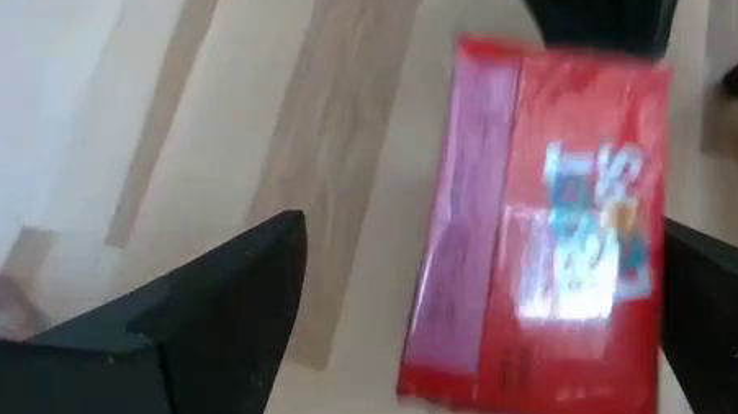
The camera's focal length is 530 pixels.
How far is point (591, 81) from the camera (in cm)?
9.5
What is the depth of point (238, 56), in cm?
22.7
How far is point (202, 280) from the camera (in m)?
0.07
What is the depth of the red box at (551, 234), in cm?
8.7
